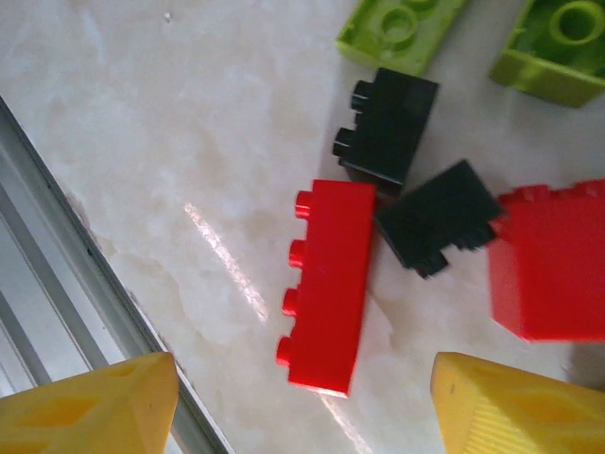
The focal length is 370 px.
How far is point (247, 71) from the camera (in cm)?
15.3
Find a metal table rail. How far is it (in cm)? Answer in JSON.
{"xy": [56, 245], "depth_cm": 17.0}
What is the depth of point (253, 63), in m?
0.15
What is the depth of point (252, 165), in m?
0.15
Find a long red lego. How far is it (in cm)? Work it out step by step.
Location: (326, 284)
Endpoints: (313, 390), (338, 181)
Size in pixels = sqrt((338 - 313)^2 + (390 - 181)^2) = 210 px
True size: about 6.3 cm
Depth = focal length * true size / size in pixels = 370 * 6.3 / 210 = 11.1 cm
